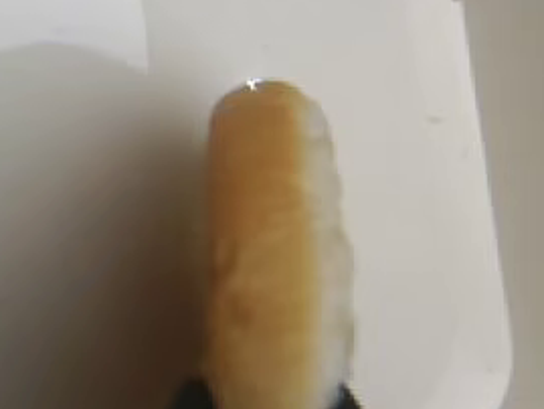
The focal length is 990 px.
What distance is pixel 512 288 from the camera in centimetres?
23.2

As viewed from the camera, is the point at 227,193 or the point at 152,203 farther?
the point at 152,203

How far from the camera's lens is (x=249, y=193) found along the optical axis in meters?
0.114

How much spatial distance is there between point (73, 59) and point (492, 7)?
91mm

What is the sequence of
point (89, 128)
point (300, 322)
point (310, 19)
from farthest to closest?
1. point (310, 19)
2. point (89, 128)
3. point (300, 322)

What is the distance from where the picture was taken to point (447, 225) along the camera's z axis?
218 millimetres

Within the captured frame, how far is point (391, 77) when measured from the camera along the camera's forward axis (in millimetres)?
200

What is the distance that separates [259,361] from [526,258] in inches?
5.42

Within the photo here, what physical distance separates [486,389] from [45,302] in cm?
11.9

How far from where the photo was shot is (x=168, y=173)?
17.3 centimetres

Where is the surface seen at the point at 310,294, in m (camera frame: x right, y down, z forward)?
(0.004, 0.010, 0.105)

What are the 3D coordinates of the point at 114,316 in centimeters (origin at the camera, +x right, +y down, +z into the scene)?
(-2.8, 2.0, 17.2)

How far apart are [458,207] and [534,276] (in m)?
0.026

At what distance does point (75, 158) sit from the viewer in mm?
163

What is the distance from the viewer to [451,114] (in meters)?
0.212

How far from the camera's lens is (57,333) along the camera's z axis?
166 mm

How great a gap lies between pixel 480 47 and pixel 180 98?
7.2cm

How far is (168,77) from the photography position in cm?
17.0

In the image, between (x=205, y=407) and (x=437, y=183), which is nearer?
(x=205, y=407)

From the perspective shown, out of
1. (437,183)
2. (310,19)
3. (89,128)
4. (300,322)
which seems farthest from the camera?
(437,183)

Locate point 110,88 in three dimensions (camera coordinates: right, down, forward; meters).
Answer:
(-0.027, -0.019, 0.164)
